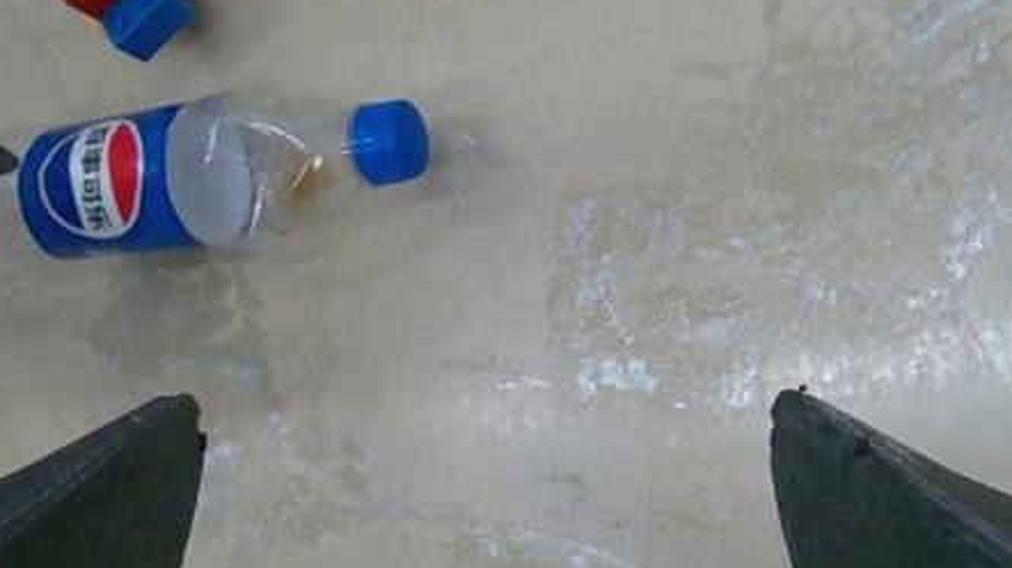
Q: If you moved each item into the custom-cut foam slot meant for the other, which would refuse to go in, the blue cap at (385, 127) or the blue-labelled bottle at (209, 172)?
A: the blue-labelled bottle
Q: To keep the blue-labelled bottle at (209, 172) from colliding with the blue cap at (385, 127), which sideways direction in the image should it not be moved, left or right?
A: right
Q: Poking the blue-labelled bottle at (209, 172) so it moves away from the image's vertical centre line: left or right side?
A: right
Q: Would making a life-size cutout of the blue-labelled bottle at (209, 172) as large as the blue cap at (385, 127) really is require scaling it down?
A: yes
